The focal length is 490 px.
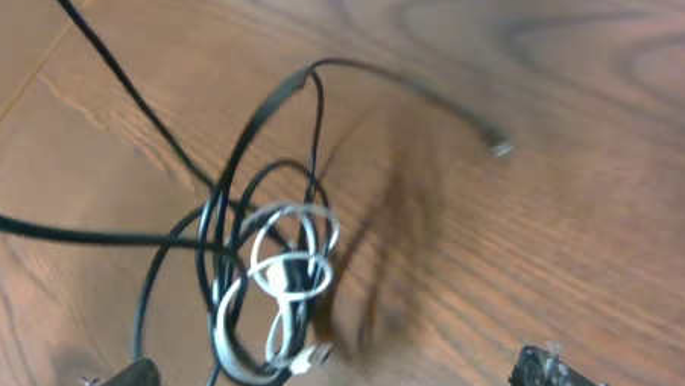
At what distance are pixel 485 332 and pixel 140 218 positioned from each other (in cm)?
37.1

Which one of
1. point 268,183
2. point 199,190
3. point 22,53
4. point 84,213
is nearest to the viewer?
point 268,183

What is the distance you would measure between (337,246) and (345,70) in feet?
0.590

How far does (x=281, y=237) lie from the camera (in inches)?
15.83

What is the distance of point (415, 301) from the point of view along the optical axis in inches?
13.40

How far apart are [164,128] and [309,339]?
12.84 inches

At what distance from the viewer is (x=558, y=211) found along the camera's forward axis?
32.7cm

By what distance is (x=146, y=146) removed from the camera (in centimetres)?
56.6

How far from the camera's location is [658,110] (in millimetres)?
329

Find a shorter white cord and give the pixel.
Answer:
(283, 274)

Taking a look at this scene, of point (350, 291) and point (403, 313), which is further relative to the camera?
point (350, 291)

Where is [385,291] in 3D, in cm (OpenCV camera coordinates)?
(3.0, 7.1, 35.4)

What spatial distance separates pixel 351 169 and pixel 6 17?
0.679 m

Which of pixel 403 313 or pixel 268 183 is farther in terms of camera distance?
pixel 268 183

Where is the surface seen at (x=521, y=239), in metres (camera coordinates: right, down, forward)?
(0.118, 0.031, 0.329)

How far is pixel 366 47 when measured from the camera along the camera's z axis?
475mm

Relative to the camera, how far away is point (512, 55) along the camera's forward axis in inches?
15.69

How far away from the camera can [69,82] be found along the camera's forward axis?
728 millimetres
